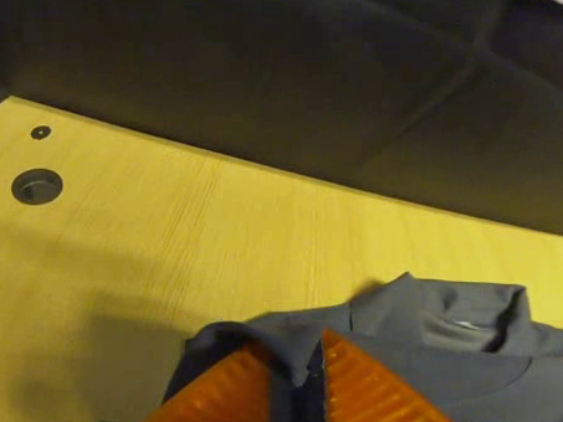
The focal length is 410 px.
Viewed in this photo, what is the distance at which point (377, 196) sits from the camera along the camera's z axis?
1.550 feet

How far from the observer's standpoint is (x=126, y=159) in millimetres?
415

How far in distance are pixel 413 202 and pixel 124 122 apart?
0.359 meters

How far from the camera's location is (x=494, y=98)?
0.969 ft

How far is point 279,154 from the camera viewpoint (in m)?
0.416

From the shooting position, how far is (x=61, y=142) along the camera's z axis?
40.5 centimetres

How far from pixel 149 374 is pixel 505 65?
38.8 cm

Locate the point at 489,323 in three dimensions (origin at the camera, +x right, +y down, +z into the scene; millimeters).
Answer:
(213, 141, 363)

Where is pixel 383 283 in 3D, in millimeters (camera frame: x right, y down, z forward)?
(101, 85, 385)

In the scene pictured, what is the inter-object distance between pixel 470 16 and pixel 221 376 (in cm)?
29.0

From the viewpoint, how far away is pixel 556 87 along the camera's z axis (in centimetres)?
27.0

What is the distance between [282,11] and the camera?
0.824 feet

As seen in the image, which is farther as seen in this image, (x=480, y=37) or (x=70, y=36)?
(x=70, y=36)

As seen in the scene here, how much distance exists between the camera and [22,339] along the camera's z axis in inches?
9.64

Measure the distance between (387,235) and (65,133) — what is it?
398 millimetres

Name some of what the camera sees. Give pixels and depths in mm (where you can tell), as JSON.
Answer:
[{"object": "black cloth back wall", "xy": [204, 29], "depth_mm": 273}, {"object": "pale yellow wooden tabletop", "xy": [30, 288], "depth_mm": 278}, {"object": "crumpled grey collared garment", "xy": [500, 361]}]

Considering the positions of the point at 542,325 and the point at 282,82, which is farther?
the point at 542,325

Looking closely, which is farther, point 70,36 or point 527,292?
point 527,292
